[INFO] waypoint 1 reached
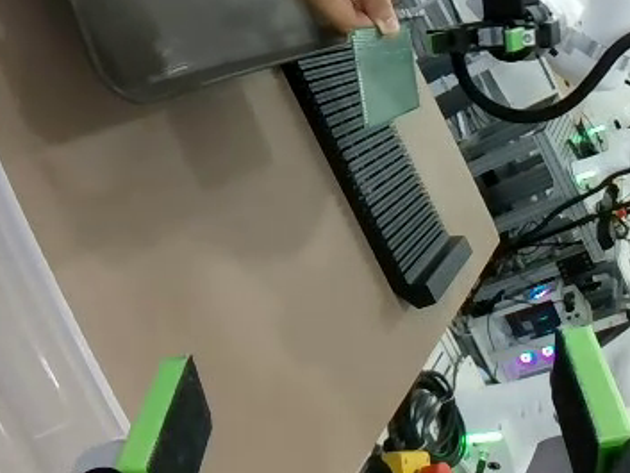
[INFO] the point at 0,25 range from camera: 466mm
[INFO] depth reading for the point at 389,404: 733mm
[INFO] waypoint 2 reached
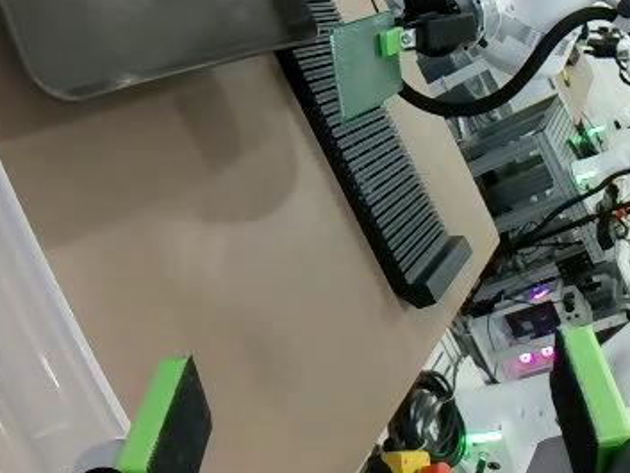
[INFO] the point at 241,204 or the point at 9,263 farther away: the point at 241,204
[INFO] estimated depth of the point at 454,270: 897mm
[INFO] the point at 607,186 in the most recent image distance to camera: 2469mm
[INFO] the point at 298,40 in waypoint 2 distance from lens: 694mm
